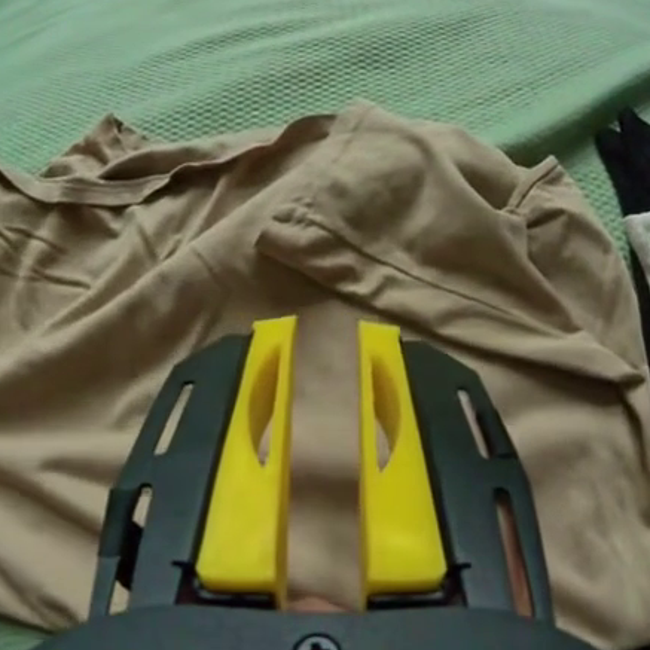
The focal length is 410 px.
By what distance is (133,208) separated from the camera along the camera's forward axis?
12.30 inches

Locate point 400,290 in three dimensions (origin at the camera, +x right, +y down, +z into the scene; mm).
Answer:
(55, -25, 295)

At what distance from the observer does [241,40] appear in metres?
0.422

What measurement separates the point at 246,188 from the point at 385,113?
134 mm

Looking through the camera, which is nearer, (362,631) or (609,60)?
(362,631)

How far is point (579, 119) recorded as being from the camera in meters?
0.319

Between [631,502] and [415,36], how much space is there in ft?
1.617

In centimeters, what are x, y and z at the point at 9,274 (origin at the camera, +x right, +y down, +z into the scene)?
(-25.7, -4.3, 28.2)

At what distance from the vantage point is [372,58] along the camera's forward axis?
395 millimetres

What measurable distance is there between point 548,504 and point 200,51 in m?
0.562

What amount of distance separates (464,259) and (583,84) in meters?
0.269

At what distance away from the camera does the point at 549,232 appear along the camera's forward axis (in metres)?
0.276

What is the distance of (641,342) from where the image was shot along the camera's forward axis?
251mm

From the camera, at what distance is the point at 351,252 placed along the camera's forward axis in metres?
0.293

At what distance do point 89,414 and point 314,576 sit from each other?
19.5 cm

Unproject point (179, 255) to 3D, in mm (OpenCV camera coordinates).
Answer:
(-104, -50, 285)

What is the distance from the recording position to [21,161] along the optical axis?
1.216 feet

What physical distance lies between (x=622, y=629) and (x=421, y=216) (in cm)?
31.5

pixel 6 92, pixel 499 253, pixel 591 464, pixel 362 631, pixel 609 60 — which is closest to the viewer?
pixel 362 631

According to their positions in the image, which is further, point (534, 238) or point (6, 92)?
point (6, 92)

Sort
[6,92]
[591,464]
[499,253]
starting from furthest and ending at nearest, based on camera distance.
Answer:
1. [6,92]
2. [499,253]
3. [591,464]

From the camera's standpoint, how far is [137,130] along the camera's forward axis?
14.60 inches

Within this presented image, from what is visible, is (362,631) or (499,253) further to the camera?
(499,253)
